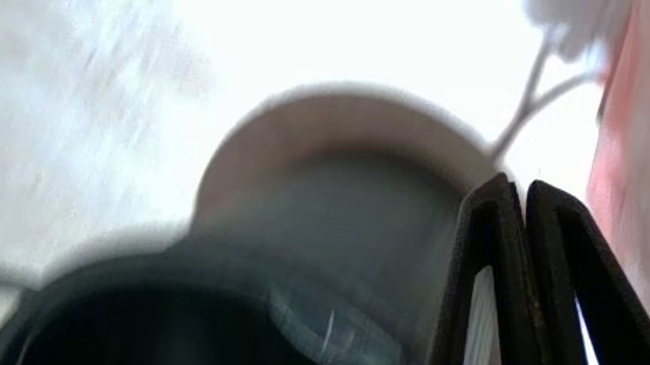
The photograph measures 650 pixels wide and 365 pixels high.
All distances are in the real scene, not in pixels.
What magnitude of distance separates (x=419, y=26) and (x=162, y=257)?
0.28 m

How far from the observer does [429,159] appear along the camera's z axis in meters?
0.57

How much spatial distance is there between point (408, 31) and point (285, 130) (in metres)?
0.12

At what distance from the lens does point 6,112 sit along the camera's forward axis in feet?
2.22

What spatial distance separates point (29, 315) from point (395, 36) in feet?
1.00

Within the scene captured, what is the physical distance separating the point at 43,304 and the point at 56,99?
332 millimetres

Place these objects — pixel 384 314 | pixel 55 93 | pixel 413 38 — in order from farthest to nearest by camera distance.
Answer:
pixel 55 93 → pixel 413 38 → pixel 384 314

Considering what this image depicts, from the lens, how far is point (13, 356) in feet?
1.28

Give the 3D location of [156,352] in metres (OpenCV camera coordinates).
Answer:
(-0.108, 0.112, 0.522)

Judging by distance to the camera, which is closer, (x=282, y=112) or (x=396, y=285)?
(x=396, y=285)

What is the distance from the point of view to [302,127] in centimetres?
59.3

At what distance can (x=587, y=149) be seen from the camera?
52.4 cm

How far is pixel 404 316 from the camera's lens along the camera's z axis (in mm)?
337

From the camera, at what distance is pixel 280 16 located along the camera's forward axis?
0.57m

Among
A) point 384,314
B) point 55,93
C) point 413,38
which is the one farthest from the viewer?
point 55,93

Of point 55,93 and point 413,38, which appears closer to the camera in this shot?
point 413,38

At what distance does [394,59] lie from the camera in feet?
1.82

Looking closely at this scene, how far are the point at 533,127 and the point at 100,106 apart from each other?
1.112 ft

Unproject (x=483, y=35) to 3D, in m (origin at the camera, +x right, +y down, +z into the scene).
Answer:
(0.110, -0.102, 0.527)

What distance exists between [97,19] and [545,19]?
0.34 m

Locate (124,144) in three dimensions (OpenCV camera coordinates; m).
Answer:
(-0.155, -0.028, 0.649)

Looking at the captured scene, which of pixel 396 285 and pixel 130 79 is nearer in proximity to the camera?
pixel 396 285

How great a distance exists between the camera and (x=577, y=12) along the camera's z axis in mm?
500
